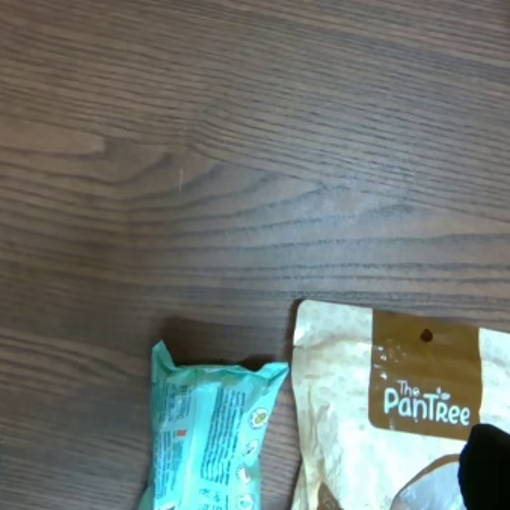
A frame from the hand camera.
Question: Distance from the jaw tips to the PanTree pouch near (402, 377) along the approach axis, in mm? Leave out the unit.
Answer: 151

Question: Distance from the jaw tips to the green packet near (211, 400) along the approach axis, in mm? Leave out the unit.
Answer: 139

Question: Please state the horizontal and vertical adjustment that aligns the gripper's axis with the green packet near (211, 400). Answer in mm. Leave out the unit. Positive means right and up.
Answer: -7, -108

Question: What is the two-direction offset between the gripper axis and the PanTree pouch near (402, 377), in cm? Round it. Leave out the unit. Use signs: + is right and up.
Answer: 10, -10

